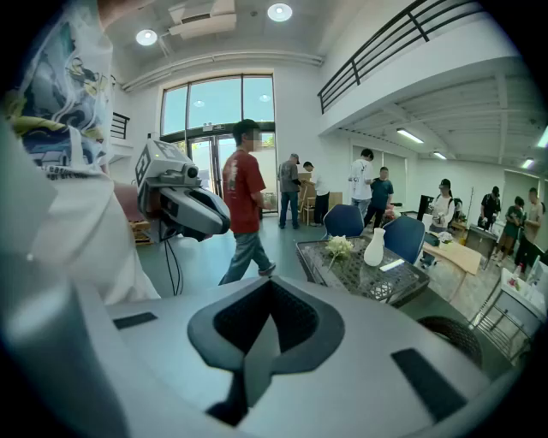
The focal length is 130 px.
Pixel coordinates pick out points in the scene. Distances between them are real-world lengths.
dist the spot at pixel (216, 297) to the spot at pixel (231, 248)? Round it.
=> 2.6 m
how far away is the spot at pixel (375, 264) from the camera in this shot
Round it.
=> 0.6 m
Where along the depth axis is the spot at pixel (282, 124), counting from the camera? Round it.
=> 3.1 m
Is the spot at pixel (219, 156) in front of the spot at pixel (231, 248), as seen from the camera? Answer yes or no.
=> No
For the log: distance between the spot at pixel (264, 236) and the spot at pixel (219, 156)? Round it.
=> 2.7 m
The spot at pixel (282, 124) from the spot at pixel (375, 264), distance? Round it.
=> 3.8 m
